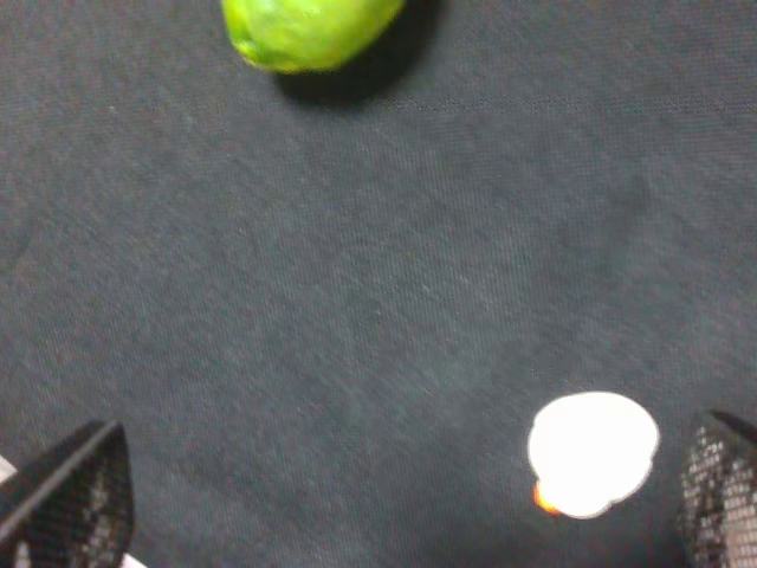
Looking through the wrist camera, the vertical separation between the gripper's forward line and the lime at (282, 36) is 6.1 centimeters up.
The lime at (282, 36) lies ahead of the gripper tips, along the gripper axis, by 15.1 centimeters.
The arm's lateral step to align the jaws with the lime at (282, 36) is 3.5 centimeters to the left.
